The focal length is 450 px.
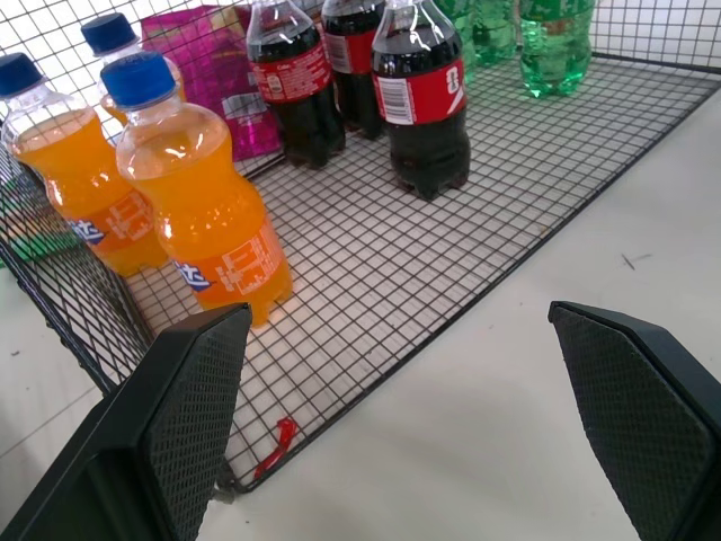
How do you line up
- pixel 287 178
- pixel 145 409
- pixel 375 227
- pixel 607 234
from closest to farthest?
pixel 145 409 < pixel 607 234 < pixel 375 227 < pixel 287 178

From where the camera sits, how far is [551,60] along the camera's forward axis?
1.253 ft

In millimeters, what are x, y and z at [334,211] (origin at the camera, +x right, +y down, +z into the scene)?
(-20, -50, 354)

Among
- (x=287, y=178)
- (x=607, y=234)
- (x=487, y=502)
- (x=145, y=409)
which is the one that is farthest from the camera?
(x=287, y=178)

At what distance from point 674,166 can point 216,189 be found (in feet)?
1.01

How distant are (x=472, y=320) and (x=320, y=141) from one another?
22.3 centimetres

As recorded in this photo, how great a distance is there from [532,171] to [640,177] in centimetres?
7.3

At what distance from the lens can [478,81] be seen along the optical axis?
18.18 inches

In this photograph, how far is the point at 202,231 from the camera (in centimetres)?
23.6

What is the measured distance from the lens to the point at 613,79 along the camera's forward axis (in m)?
0.41

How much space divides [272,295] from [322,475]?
11.3 cm

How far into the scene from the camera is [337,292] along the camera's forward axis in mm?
287

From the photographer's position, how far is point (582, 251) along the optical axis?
0.876 feet

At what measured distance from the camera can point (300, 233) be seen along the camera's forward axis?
341mm

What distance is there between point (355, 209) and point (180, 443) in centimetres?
29.3

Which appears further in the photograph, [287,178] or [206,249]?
[287,178]

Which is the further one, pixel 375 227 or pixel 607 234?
pixel 375 227

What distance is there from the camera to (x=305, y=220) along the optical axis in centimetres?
35.3

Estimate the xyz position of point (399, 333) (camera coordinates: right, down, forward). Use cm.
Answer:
(2.3, 3.3, 25.0)

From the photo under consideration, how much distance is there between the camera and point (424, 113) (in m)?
0.29

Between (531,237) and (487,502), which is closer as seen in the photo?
(487,502)

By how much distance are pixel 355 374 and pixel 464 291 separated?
0.08 m

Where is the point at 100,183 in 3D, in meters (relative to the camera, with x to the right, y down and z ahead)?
(-0.177, -0.063, 0.301)
